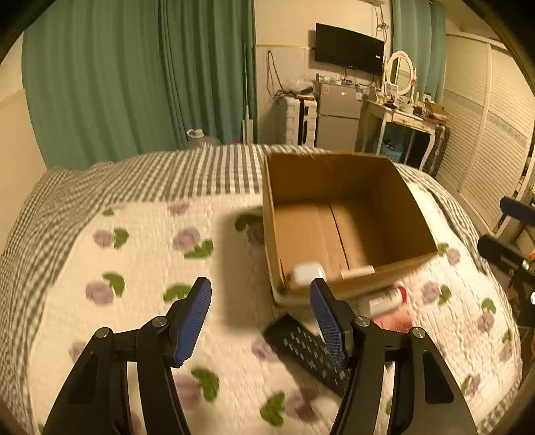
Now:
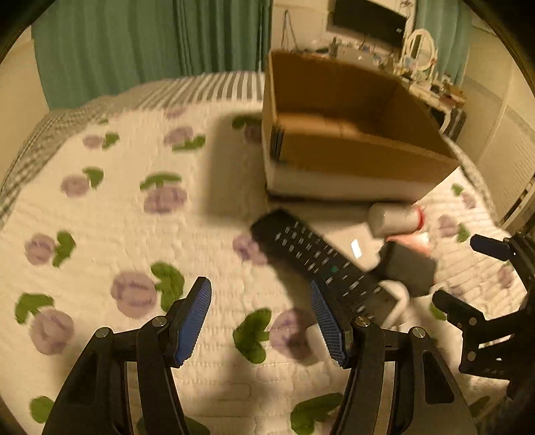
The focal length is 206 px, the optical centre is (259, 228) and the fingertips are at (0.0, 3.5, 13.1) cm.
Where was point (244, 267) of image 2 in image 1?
[262, 365]
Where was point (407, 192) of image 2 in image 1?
[391, 282]
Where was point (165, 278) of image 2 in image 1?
[204, 378]
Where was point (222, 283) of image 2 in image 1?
[248, 378]
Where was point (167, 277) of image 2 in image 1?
[205, 377]
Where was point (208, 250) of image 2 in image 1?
[233, 354]
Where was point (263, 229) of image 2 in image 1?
[274, 335]
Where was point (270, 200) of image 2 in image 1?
[276, 307]
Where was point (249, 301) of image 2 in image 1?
[269, 389]
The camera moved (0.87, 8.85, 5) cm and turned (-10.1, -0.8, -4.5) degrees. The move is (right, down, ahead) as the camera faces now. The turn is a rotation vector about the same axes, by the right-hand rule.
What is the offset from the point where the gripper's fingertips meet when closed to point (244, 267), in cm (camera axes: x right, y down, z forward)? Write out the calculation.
Match in image 1: (262, 365)
Lens distortion: too large to triangulate
Depth by eye ≈ 18.1 cm
Right of the camera = (x - centre x) * depth / focal length = (244 - 259) * 18.1 / 206 = -1.3 cm
Down from the camera = (y - centre y) * depth / focal length = (267 - 228) * 18.1 / 206 = 3.4 cm
From the fingertips = (right, down, depth) - fingertips = (-1.3, 3.4, 18.1) - (0.0, 3.5, 13.1) = (-1.3, -0.1, 5.0) cm
If I closed now, would that point be between the fingertips? no
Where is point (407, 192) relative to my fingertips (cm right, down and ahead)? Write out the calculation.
Match in image 1: (391, 282)
Lens distortion: too large to triangulate
Depth by eye ≈ 19.0 cm
Right of the camera ≈ 17.2 cm
Down from the camera ≈ -4.2 cm
From the fingertips = (right, down, depth) - fingertips = (17.2, -4.2, 19.0) - (0.0, 3.5, 13.1) = (17.2, -7.7, 5.9) cm
If I closed now, would that point be between the fingertips? no
